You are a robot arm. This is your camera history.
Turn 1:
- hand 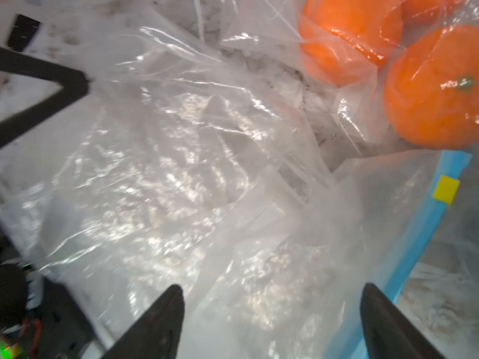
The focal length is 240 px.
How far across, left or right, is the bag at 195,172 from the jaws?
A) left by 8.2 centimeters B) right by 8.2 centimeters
A) left by 8.2 centimeters
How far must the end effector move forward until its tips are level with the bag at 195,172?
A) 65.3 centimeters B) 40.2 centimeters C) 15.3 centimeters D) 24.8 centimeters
C) 15.3 centimeters
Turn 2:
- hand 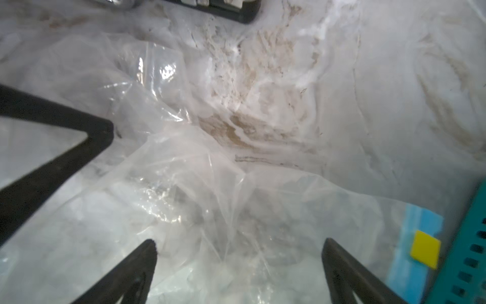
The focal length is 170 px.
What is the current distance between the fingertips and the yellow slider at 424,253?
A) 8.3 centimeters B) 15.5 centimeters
B) 15.5 centimeters
